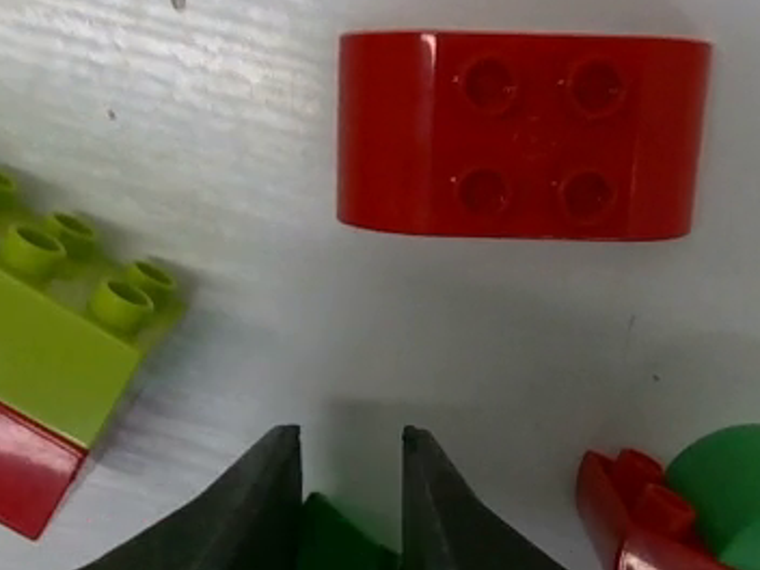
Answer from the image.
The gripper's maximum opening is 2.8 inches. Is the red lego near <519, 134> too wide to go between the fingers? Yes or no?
no

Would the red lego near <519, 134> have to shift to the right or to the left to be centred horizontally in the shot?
left

